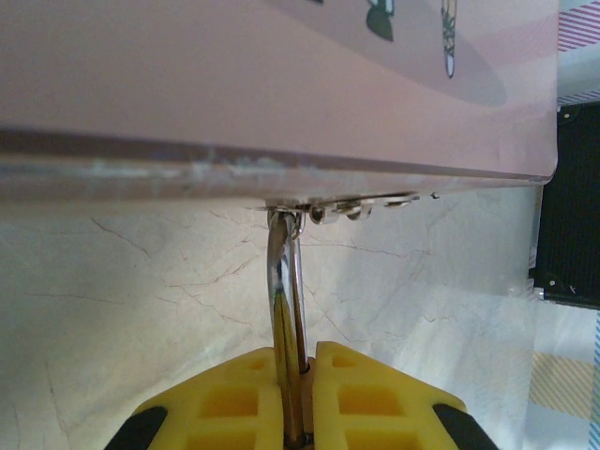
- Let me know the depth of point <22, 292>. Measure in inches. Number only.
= 3.5
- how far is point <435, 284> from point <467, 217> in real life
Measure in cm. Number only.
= 8.5
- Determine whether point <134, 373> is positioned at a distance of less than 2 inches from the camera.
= No
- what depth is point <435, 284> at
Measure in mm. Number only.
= 281
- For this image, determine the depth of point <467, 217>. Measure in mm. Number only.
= 327
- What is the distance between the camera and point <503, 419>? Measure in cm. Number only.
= 47.0
